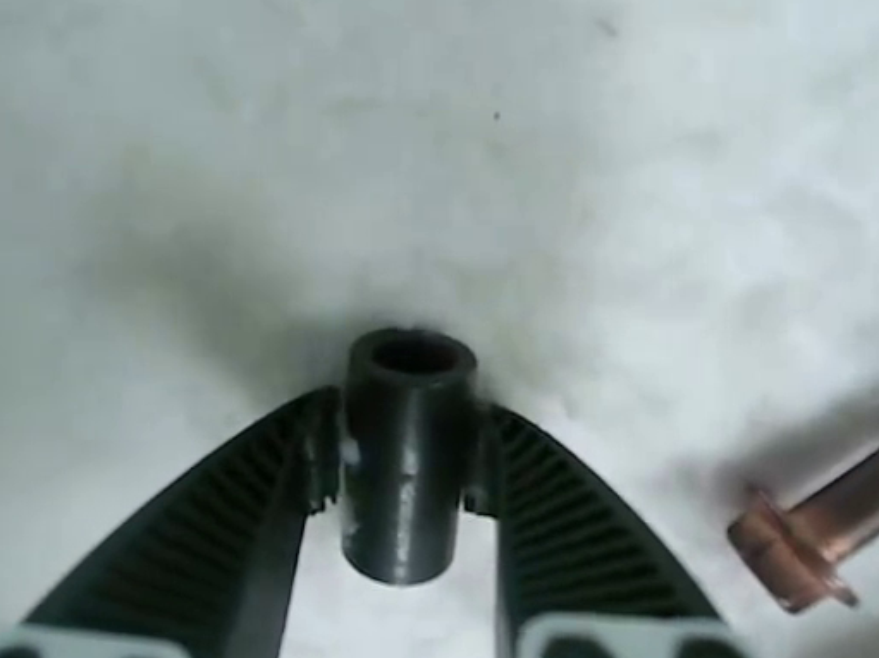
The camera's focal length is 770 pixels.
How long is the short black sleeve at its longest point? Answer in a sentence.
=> It's about 0.039m long.
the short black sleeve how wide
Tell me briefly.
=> Just about 0.019m.
